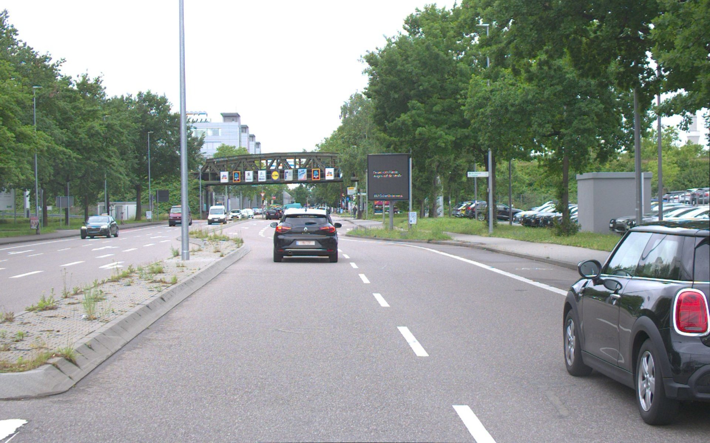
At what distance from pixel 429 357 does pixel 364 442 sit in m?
4.57

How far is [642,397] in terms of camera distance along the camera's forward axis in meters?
9.51

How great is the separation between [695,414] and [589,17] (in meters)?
21.3

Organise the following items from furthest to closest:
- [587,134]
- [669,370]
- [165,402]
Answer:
[587,134] > [165,402] > [669,370]

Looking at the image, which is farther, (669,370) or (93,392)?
(93,392)

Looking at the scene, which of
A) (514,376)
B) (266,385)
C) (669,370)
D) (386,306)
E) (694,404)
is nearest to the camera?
(694,404)

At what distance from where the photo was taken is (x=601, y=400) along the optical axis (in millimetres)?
10126

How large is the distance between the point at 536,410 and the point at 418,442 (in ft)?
5.48

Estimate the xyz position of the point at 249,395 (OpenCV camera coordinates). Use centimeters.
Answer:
(-82, 141, 1005)

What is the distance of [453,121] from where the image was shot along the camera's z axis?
217ft

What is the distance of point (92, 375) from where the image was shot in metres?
10.8

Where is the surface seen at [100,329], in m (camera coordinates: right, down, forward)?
(-2.68, 1.19, 13.49)

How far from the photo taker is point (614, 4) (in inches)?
1084

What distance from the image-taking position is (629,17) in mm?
28721

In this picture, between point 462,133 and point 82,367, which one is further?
point 462,133

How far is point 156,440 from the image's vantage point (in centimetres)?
818

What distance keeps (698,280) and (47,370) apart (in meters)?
5.11

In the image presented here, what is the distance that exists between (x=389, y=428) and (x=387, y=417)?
327mm

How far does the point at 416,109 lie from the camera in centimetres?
6800

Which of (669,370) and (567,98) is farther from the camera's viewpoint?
(567,98)

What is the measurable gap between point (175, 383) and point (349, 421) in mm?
2334

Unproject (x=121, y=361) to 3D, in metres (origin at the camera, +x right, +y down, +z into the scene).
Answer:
(-2.20, 1.37, 12.06)

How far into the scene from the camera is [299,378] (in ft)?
36.4
